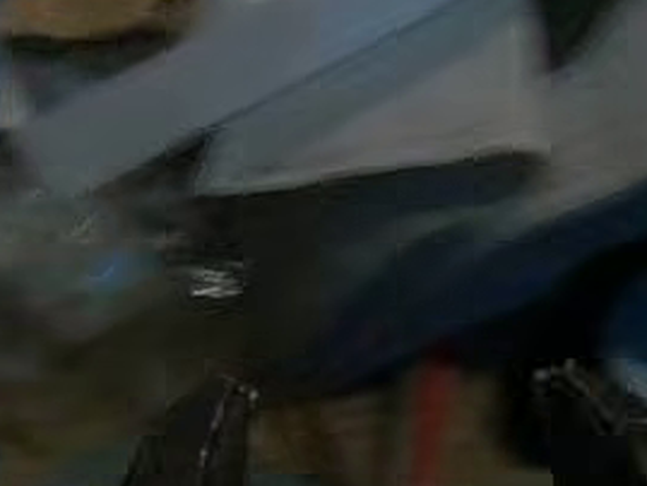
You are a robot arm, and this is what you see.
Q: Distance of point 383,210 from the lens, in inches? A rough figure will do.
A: 6
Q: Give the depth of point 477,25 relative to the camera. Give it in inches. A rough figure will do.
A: 6
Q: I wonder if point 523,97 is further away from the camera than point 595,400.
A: Yes.
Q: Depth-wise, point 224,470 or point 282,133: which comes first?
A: point 224,470
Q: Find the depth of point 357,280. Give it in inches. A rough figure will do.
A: 6
